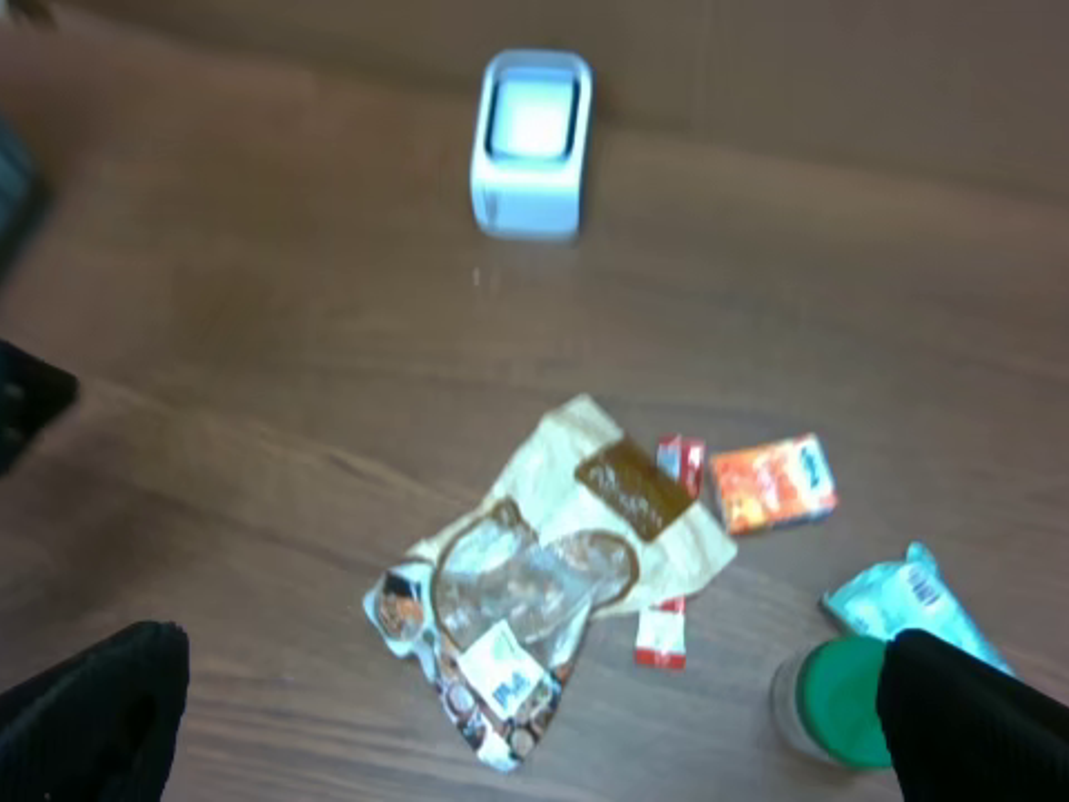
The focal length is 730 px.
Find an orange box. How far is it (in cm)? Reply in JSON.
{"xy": [773, 480], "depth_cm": 48.8}
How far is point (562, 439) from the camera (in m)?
0.502
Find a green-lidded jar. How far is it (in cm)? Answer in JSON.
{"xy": [827, 678], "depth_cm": 38.1}
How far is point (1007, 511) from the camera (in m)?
0.489
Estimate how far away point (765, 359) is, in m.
0.554
